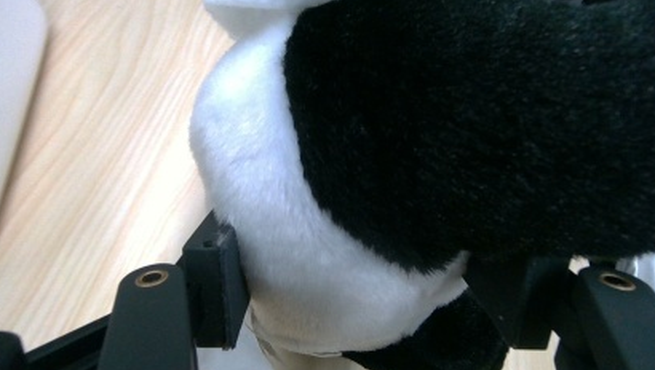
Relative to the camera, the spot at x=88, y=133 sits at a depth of 24.1 centimeters.
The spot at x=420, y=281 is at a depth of 8.3 centimeters.
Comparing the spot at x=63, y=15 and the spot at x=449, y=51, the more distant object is the spot at x=63, y=15.
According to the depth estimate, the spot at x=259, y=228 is 8.1 centimeters from the camera.
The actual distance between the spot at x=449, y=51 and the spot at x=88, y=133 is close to 26.0 centimeters.
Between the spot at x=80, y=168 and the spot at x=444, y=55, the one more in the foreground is the spot at x=444, y=55.
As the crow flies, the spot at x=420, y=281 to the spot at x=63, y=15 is 37.8 centimeters.
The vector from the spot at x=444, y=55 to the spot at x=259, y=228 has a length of 5.4 centimeters.
